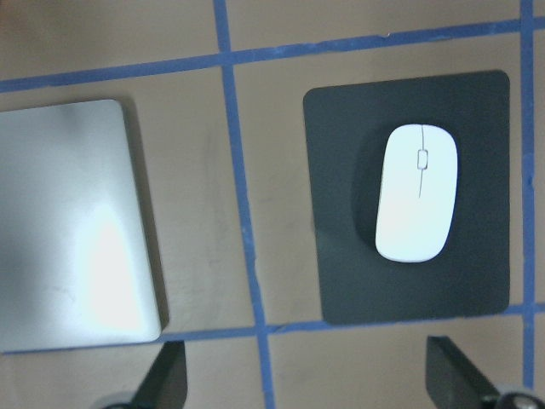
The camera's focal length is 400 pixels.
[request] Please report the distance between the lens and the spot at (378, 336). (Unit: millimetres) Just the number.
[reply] 358
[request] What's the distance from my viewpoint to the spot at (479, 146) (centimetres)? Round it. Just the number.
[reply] 33
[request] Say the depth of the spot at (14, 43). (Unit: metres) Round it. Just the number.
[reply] 0.32
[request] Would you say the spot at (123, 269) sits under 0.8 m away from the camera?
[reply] Yes.
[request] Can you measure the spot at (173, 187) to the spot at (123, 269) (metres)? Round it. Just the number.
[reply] 0.09
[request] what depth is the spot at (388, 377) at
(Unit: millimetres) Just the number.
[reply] 365
